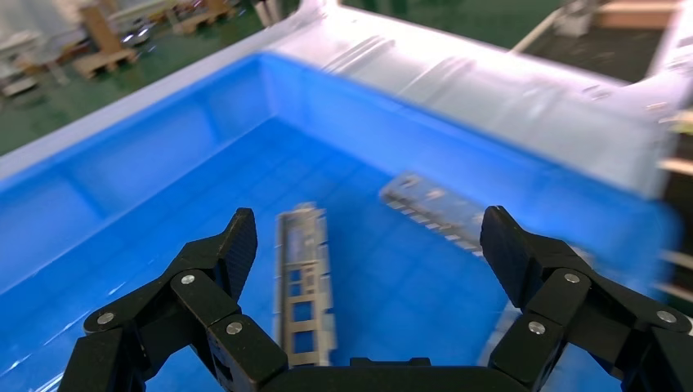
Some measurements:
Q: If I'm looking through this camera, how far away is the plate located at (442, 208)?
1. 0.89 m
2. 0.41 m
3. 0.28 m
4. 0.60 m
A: 3. 0.28 m
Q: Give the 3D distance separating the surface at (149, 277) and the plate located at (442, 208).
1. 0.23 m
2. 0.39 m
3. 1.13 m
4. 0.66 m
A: 1. 0.23 m
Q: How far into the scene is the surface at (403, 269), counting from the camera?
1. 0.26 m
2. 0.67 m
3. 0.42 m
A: 1. 0.26 m
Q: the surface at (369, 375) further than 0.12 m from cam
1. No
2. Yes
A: 1. No
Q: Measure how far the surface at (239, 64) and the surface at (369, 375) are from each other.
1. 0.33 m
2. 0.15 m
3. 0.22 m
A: 1. 0.33 m
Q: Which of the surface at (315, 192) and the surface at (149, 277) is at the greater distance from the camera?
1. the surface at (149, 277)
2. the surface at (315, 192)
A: 2. the surface at (315, 192)
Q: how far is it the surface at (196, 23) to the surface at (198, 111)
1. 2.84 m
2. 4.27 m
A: 2. 4.27 m
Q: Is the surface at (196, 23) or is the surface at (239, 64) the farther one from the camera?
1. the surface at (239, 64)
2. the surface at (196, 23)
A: 2. the surface at (196, 23)
